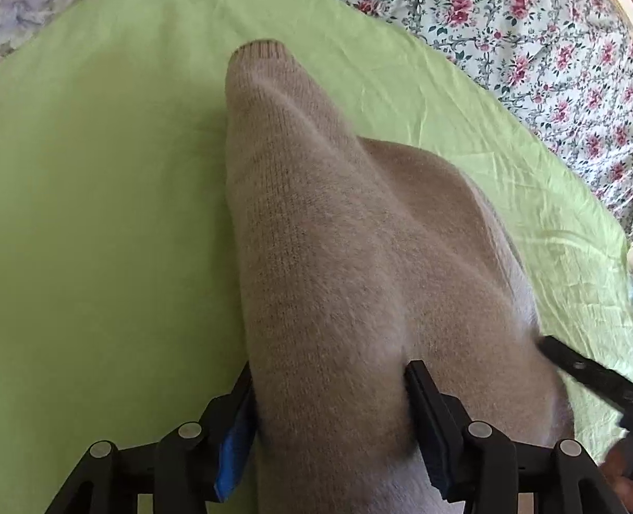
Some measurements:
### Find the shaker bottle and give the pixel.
This image doesn't seem to have a shaker bottle in it.

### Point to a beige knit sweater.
(341, 259)

